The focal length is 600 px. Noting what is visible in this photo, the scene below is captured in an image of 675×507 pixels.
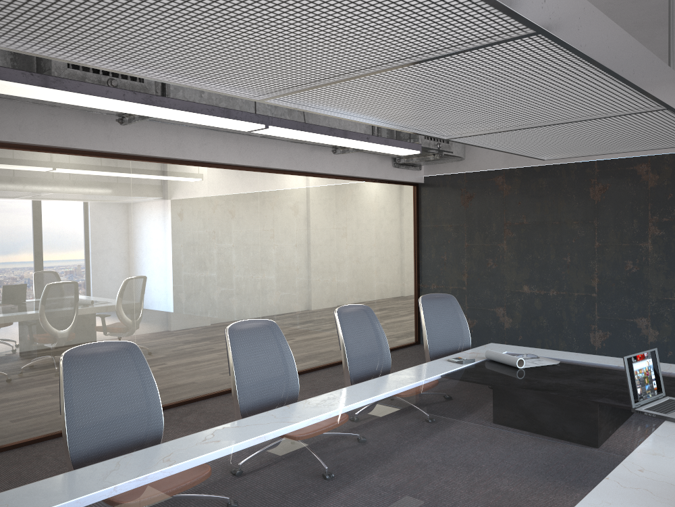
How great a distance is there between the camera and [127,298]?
5538mm

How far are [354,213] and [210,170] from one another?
236 centimetres

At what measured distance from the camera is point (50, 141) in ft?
16.0

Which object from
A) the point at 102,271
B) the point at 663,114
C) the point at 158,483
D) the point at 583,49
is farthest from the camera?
the point at 102,271

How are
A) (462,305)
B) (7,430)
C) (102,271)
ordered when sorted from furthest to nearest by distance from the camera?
(462,305)
(102,271)
(7,430)

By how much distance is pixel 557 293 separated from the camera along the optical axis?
771cm

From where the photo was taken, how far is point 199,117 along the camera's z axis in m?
3.91

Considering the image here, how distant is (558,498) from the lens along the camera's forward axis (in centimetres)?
207

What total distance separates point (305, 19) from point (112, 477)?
5.95ft

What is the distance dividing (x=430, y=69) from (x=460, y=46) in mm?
313

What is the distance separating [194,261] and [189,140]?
1202mm

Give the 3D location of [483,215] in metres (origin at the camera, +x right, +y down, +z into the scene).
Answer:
(2.04, -0.52, 8.36)

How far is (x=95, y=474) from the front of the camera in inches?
91.7

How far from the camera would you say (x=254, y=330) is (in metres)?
3.57

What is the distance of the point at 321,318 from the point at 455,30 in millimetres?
5834

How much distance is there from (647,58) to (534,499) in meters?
1.98

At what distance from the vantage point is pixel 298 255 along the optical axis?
283 inches

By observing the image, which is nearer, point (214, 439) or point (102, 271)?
point (214, 439)

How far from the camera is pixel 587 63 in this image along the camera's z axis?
7.58ft

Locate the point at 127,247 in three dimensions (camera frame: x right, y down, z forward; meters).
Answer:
(-1.94, -0.06, 5.53)

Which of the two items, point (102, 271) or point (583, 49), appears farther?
point (102, 271)

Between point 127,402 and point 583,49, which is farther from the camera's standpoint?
point 127,402

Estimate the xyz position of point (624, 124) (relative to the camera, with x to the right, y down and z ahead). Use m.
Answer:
(1.75, -0.78, 3.65)
